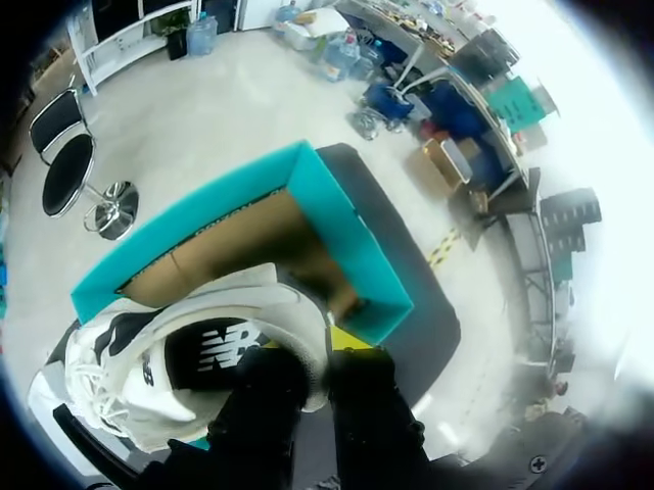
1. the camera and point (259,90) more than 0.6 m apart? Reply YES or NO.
YES
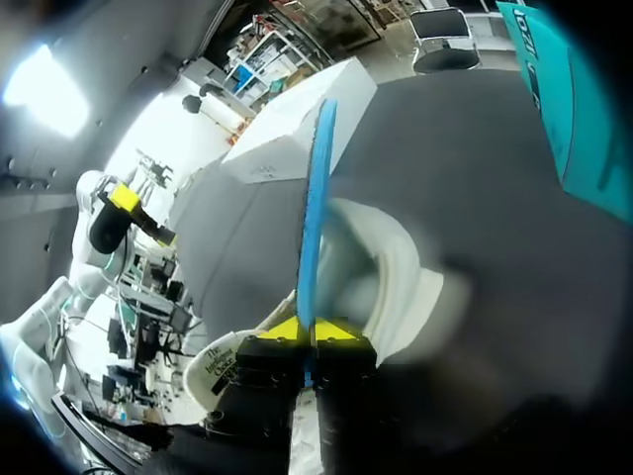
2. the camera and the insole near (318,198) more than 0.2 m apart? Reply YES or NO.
NO
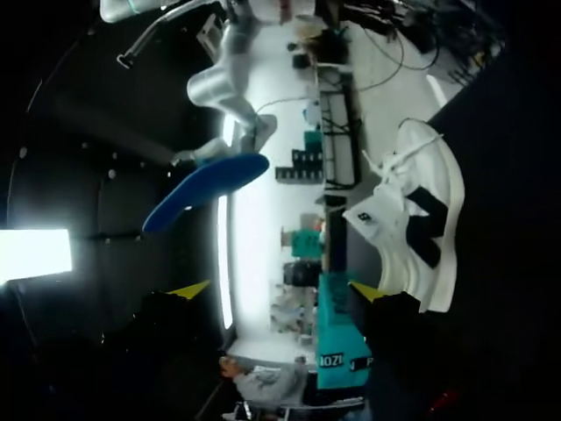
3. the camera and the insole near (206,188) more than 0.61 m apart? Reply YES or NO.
NO
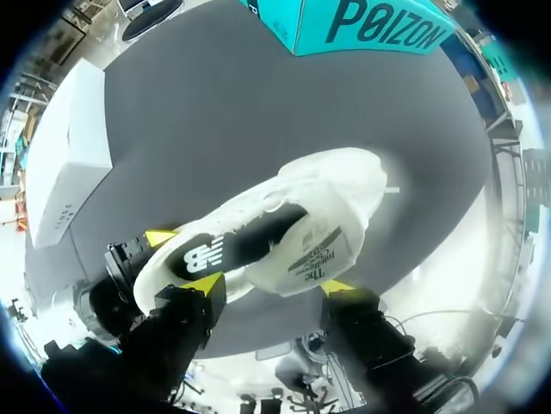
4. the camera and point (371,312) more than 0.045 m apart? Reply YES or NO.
YES
